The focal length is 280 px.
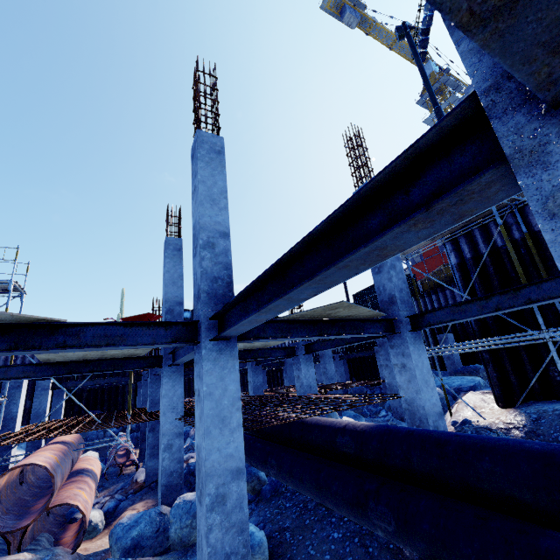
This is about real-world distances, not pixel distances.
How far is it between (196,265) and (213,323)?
122 cm

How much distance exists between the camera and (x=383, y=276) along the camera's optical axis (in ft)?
25.1

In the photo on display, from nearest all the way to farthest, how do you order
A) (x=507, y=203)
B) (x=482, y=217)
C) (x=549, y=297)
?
(x=549, y=297)
(x=507, y=203)
(x=482, y=217)

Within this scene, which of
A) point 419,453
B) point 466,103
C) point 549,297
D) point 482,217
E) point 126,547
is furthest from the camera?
point 482,217

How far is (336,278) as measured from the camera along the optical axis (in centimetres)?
221

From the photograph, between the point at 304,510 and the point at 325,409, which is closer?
the point at 325,409

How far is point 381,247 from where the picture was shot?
172 cm

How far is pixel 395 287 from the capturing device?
7.36 meters

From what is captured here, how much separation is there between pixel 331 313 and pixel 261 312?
9.31 feet

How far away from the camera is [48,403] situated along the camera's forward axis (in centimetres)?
1475

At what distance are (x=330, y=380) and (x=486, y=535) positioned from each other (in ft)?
48.9

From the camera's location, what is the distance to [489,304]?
5625 mm

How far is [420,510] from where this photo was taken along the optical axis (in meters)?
3.36

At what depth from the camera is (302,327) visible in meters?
5.91

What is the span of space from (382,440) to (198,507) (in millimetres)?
2957

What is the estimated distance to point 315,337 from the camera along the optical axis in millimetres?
5844

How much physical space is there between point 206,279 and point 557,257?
4.66m

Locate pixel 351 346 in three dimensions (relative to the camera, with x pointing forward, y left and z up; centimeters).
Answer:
(2600, -662, -622)

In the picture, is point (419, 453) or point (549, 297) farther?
point (549, 297)

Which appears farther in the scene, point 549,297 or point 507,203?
point 507,203

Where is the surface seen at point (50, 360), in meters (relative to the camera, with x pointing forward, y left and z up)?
(7.18, 5.89, -2.05)

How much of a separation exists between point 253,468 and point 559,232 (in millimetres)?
9564

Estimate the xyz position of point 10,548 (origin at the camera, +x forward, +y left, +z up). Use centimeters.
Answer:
(600, 579, -575)
